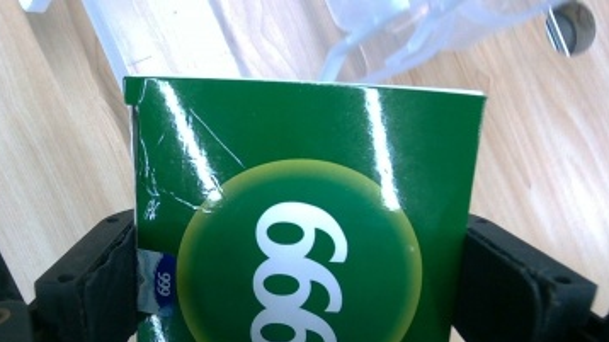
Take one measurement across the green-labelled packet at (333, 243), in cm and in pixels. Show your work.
Physical span ~ 7.3 cm
Edges: (138, 243), (461, 243)
Apparent span = 461 - 138 = 323 px
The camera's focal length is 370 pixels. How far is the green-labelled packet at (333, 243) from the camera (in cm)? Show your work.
Distance from the camera = focal length * physical span / apparent span = 370 * 7.3 / 323 = 8.4 cm
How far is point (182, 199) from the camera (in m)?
0.082
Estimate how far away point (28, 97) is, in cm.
27.4
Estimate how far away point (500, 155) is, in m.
0.323
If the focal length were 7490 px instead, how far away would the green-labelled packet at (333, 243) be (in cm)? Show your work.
Distance from the camera = focal length * physical span / apparent span = 7490 * 7.3 / 323 = 169.3 cm
